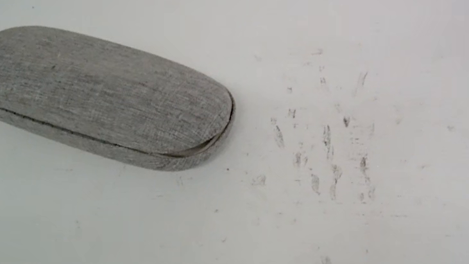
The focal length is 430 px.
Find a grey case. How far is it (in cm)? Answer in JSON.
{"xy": [93, 96], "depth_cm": 22.5}
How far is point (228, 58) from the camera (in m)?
0.274
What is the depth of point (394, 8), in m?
0.291
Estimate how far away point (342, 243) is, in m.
0.193
